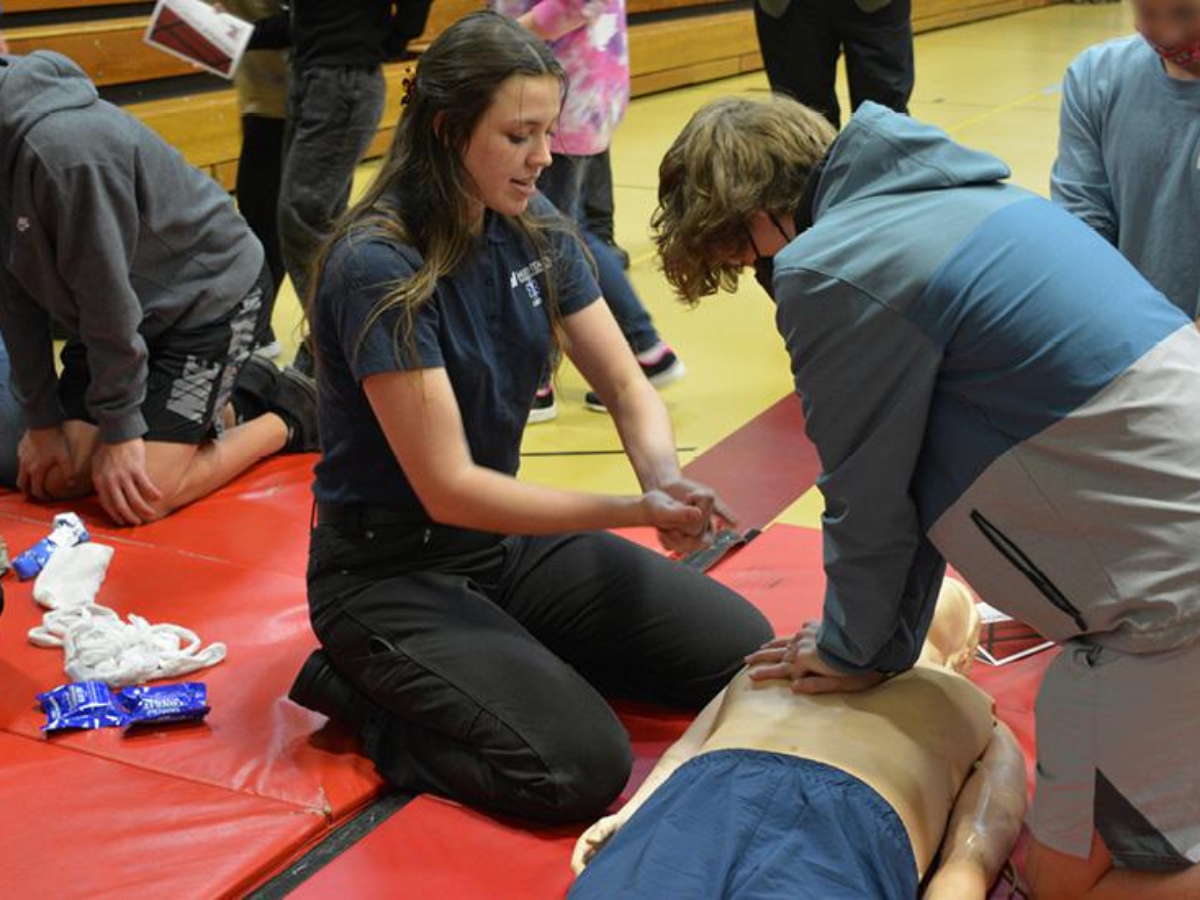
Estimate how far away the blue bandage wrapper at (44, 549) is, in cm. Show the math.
Opposite edges: (12, 571), (83, 521)
True size ≈ 18.0 cm
Size in pixels = sqrt((83 - 12)^2 + (571 - 521)^2) = 87 px
Focal length ≈ 1570 px
Depth = focal length * true size / size in pixels = 1570 * 18.0 / 87 = 324.8 cm
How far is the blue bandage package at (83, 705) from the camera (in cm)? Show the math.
Opposite edges: (39, 710), (122, 700)
True size ≈ 13.9 cm
Size in pixels = sqrt((122 - 39)^2 + (710 - 700)^2) = 84 px
Depth = focal length * true size / size in pixels = 1570 * 13.9 / 84 = 259.8 cm
